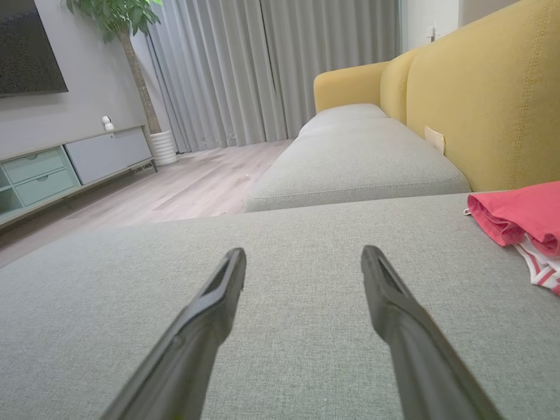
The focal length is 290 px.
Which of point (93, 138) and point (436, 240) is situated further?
point (93, 138)

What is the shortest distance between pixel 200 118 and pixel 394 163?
3.837 m

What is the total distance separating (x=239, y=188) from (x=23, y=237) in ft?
4.760

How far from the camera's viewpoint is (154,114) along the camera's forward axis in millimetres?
3534

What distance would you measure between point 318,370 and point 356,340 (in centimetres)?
3.7

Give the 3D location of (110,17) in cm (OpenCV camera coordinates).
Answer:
(-162.8, -185.4, 293.7)

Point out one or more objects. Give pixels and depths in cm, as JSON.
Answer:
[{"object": "TV cabinet", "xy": [31, 168], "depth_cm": 199.0}]

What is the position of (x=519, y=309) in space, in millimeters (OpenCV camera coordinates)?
(188, 78, 203)

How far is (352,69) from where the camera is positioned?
2.711 meters

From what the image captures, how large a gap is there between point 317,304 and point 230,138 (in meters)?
4.106

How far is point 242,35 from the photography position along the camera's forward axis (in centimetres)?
360.2

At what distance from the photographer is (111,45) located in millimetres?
3244

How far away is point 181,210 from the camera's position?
1844 millimetres

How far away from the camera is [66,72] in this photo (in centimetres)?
269.4

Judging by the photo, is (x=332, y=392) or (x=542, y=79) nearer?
(x=332, y=392)

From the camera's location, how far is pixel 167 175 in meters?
2.985

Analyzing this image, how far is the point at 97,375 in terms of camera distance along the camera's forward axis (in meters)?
0.233

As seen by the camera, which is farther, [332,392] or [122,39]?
[122,39]
